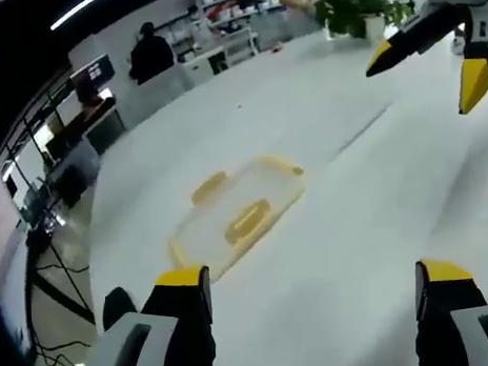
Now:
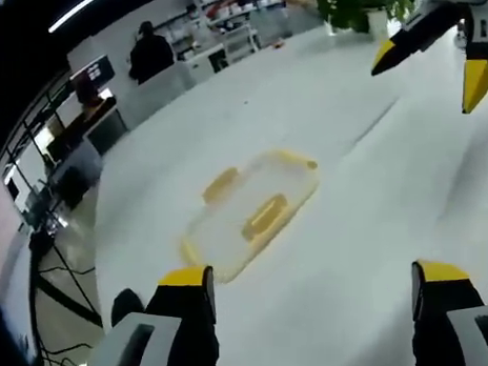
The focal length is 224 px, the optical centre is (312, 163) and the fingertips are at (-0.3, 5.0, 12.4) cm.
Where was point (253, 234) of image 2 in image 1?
[237, 237]
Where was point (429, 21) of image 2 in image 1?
[428, 23]
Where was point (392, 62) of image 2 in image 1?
[388, 64]
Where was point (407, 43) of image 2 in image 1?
[404, 45]
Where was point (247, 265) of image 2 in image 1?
[230, 267]
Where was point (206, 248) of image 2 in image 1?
[192, 249]
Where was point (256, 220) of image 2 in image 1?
[238, 224]
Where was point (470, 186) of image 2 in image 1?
[467, 196]
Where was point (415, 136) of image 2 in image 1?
[408, 142]
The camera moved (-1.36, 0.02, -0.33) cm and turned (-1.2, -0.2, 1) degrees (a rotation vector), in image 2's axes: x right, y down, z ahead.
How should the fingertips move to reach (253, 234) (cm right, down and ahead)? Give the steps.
In image 1: (237, 237)
Lens distortion: too large to triangulate
Estimated depth ≈ 21.3 cm
Right of the camera ≈ -5.9 cm
Down from the camera ≈ 7.1 cm
From the fingertips = (right, down, depth) − fingertips = (-5.9, 7.1, 21.3) − (-0.3, 5.0, 12.4) = (-5.6, 2.1, 8.9) cm
Between the fingers? no
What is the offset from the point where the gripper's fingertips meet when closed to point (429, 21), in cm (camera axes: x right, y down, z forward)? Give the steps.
In image 1: (428, 23)
Lens distortion: too large to triangulate
Estimated depth ≈ 19.8 cm
Right of the camera ≈ 13.8 cm
Down from the camera ≈ -16.8 cm
From the fingertips = (right, down, depth) − fingertips = (13.8, -16.8, 19.8) − (-0.3, 5.0, 12.4) = (14.1, -21.8, 7.4) cm
Between the fingers? no
